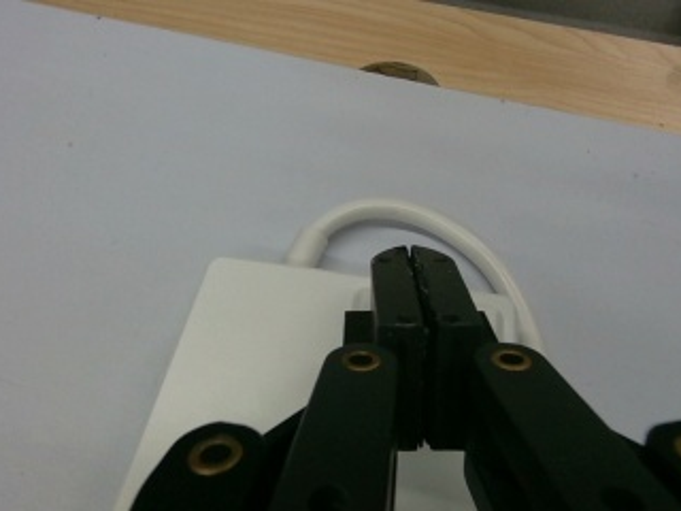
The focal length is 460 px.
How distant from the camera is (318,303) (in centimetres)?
12.4

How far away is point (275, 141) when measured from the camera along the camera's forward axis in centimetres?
19.0

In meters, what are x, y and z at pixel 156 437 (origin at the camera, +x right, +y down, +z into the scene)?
(-0.042, 0.042, 0.108)

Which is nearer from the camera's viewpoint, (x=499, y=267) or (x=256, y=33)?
(x=499, y=267)

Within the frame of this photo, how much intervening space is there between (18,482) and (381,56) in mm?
234

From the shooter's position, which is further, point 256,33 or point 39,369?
point 256,33

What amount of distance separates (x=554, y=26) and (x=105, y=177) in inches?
9.81

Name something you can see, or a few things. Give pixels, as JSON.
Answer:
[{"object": "white cable", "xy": [388, 211]}]

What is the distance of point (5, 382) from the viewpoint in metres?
0.142

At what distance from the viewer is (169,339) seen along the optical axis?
146 mm

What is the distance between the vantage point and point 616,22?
127.6 centimetres

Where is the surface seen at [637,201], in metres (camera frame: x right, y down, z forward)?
(0.111, -0.020, 0.166)

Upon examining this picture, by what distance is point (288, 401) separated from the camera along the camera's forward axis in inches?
4.34

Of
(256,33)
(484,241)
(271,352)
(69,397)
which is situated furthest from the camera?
(256,33)

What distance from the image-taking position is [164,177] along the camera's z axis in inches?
7.15

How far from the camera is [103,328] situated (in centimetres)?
15.0

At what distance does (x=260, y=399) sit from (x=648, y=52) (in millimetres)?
274

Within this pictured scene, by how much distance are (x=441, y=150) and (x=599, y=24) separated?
4.719ft
